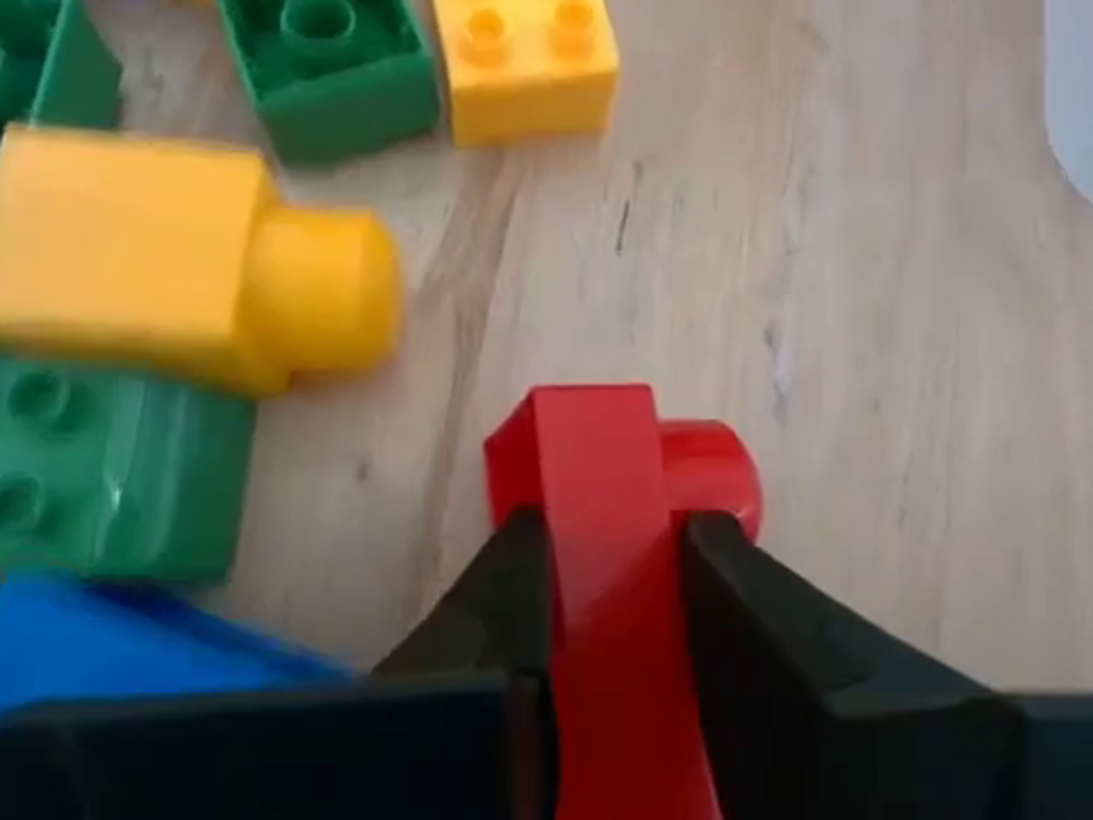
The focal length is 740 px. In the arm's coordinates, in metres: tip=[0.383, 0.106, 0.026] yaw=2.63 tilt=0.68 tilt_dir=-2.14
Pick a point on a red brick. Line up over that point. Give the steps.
Red brick: pixel (613, 490)
Spot straight below the gripper: (628, 538)
Error right in the picture ~ -0.004 m
Error up in the picture ~ 0.003 m
Picture right, in the arm's axes = (cos(yaw), sin(yaw)) = (cos(2.63), sin(2.63)) = (-0.872, 0.490)
Picture up, in the arm's axes = (-sin(yaw), cos(yaw)) = (-0.490, -0.872)
Move = error right * picture right + error up * picture up = -0.004 * (-0.872, 0.490) + 0.003 * (-0.490, -0.872) = (0.002, -0.005) m
New position = tip + move = (0.383, 0.106) + (0.002, -0.005) = (0.385, 0.101) m
Distance to move = sqrt(0.002**2 + (-0.005)**2) = 0.005 m
Lined up before moving (within 0.02 m)? 0.005 < 0.02, so yes
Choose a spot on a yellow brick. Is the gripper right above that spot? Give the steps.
Yellow brick: pixel (169, 285)
Spot straight below the gripper: (628, 538)
Error right in the picture ~ -0.066 m
Error up in the picture ~ 0.031 m
Picture right, in the arm's axes = (cos(yaw), sin(yaw)) = (cos(2.63), sin(2.63)) = (-0.872, 0.490)
Picture up, in the arm's axes = (-sin(yaw), cos(yaw)) = (-0.490, -0.872)
Move = error right * picture right + error up * picture up = -0.066 * (-0.872, 0.490) + 0.031 * (-0.490, -0.872) = (0.042, -0.059) m
New position = tip + move = (0.383, 0.106) + (0.042, -0.059) = (0.425, 0.047) m
Distance to move = sqrt(0.042**2 + (-0.059)**2) = 0.072 m
Lined up (within 0.02 m)? 0.072 >= 0.02, so no
